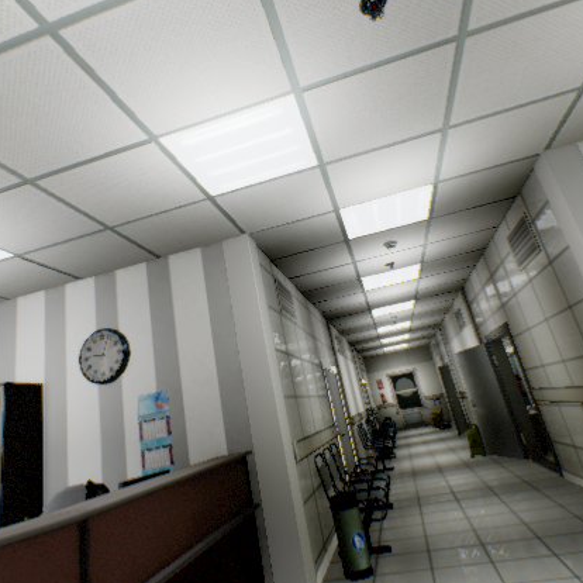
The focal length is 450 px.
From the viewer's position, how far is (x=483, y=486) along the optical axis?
711 cm

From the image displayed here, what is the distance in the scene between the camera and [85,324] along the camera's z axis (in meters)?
4.99

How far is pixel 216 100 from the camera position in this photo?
2.64m

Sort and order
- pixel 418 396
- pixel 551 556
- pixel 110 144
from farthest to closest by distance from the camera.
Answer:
pixel 418 396 → pixel 551 556 → pixel 110 144

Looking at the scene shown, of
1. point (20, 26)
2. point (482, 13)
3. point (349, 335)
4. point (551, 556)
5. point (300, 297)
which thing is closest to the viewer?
point (20, 26)

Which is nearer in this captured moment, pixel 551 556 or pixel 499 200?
pixel 551 556

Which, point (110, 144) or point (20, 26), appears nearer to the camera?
point (20, 26)

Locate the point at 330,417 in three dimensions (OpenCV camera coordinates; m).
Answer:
(0.58, 1.95, 7.48)

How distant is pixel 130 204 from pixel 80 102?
1304mm

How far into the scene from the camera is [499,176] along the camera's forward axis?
4.63 meters

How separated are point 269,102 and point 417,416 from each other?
65.8 feet

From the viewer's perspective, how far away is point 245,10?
2061 millimetres

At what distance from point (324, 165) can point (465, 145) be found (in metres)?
1.24

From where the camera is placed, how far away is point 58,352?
4.99 metres

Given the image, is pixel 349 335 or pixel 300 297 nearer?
pixel 300 297

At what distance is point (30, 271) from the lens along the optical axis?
4560 mm

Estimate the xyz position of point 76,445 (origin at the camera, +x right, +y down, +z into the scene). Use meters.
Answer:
(-2.23, 1.56, 4.71)

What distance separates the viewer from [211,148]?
312 cm

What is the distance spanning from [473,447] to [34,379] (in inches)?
338

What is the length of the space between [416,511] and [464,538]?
1.46 metres

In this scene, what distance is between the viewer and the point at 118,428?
4650 mm

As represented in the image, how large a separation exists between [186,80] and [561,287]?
14.3ft

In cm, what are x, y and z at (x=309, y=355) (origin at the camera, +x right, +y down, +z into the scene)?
(24, 92, 694)
